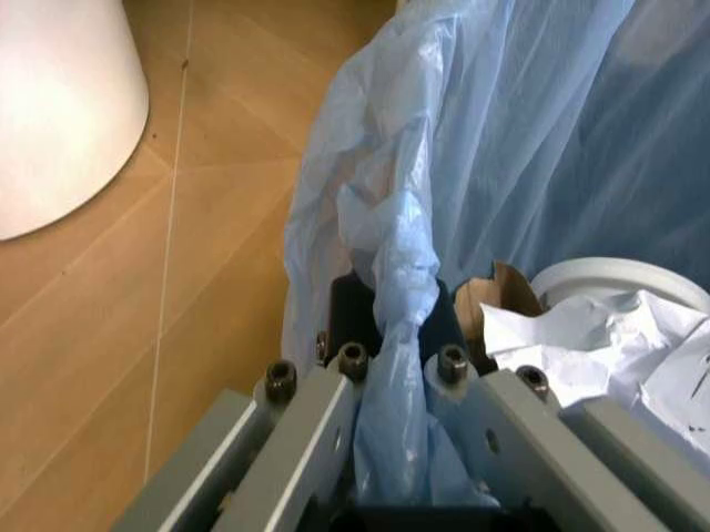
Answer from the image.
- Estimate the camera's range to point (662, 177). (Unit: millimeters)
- The depth is 187 millimeters.
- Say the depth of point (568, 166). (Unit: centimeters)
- Depth: 20.4 centimeters.
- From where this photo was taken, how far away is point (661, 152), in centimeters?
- 18.2 centimeters or so.
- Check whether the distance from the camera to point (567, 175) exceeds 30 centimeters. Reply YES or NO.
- NO.
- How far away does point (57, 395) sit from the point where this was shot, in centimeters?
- Point (57, 395) sits about 38.7 centimeters away.
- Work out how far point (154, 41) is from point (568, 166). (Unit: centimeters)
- Around 70.9 centimeters, point to point.
